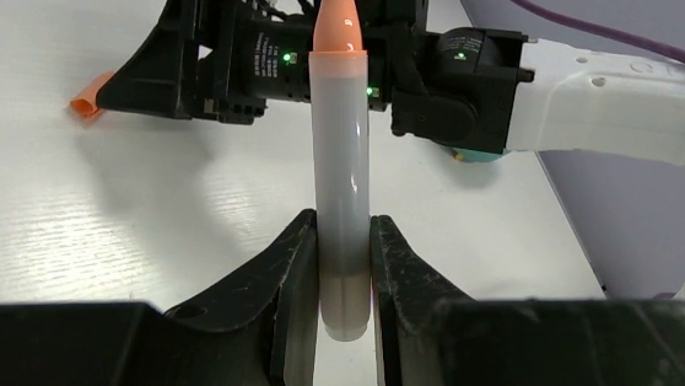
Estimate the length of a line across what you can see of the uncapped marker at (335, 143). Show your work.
Actual size ≈ 1.4 cm
Edge pixels: (313, 144), (369, 143)
Apparent size = sqrt((369 - 313)^2 + (144 - 143)^2) = 56 px
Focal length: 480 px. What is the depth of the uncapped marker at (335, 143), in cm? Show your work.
Distance from the camera = focal length * actual size / apparent size = 480 * 1.4 / 56 = 12.0 cm
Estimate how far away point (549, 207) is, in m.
0.764
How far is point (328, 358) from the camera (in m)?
0.108
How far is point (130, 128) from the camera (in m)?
0.388
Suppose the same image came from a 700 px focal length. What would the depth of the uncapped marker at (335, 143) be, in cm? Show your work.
Distance from the camera = focal length * actual size / apparent size = 700 * 1.4 / 56 = 17.5 cm
